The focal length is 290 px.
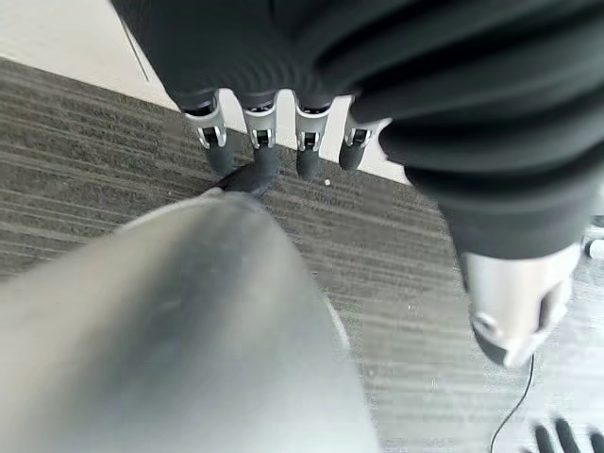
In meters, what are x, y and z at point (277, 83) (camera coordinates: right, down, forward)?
(-0.007, -0.038, 0.070)

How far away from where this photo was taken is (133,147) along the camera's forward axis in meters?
0.534

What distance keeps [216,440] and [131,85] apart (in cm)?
56.6

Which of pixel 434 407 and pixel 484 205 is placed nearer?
pixel 484 205

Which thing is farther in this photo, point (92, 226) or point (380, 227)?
point (380, 227)

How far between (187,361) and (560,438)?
34.2cm

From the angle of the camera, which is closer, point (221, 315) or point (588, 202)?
point (588, 202)

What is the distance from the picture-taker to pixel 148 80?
0.438 m

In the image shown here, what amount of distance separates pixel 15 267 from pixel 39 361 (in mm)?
593

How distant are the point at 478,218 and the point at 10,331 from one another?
0.148 meters

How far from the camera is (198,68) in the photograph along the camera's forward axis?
75mm

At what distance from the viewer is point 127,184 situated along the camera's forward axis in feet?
1.766

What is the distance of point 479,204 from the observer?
70mm

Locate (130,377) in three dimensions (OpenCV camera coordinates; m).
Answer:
(-0.056, 0.043, 0.093)

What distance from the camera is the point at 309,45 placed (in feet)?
0.200

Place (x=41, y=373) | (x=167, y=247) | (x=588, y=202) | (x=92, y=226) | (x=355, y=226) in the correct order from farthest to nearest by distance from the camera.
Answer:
(x=355, y=226) > (x=92, y=226) > (x=167, y=247) > (x=41, y=373) > (x=588, y=202)

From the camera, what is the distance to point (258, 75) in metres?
0.067

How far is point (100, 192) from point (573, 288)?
1297 mm

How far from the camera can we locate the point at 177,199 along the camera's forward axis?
566 mm

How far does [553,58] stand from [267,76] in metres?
0.054

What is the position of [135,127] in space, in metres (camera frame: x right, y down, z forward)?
(-0.313, -0.207, 0.532)

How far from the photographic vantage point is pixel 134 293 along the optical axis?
107mm

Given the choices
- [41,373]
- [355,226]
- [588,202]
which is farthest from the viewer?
[355,226]
